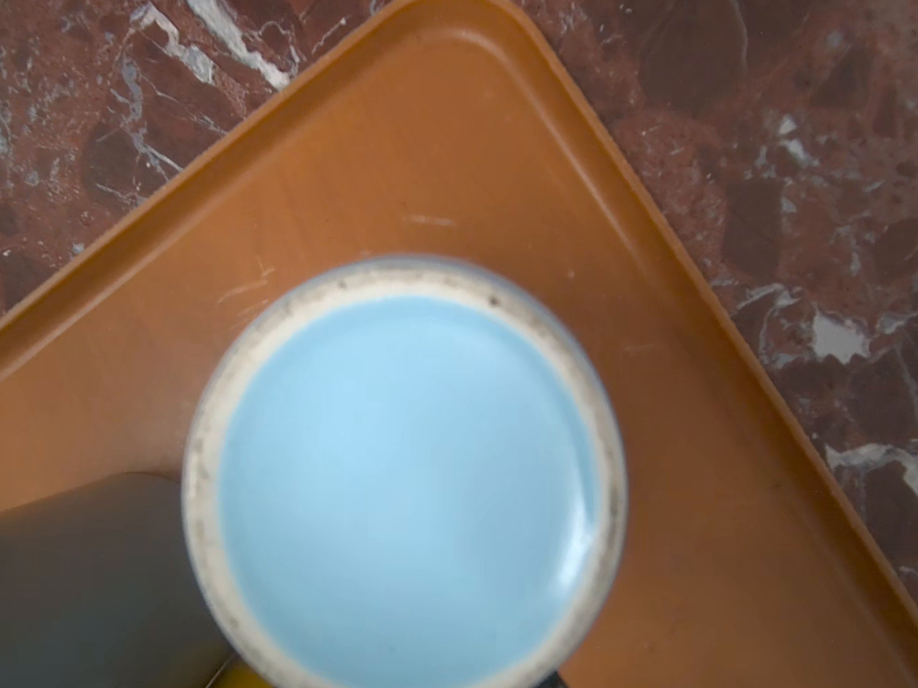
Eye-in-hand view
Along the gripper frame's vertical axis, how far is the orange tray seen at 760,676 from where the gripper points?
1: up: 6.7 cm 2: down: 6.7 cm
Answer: 2: down: 6.7 cm
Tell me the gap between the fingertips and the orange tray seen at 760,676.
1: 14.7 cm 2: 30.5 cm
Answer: 1: 14.7 cm
